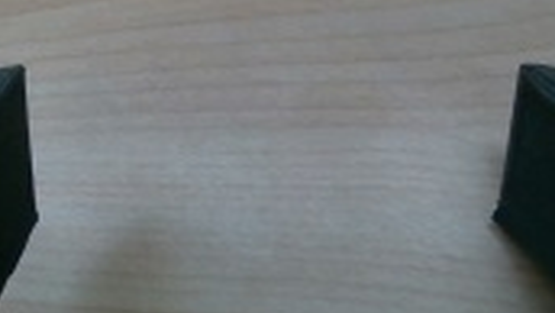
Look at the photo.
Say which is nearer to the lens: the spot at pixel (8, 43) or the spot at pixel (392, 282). the spot at pixel (392, 282)
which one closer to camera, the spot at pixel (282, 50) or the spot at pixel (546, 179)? the spot at pixel (546, 179)
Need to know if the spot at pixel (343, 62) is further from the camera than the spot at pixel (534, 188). yes
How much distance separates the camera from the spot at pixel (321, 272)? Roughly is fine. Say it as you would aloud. eleven centimetres
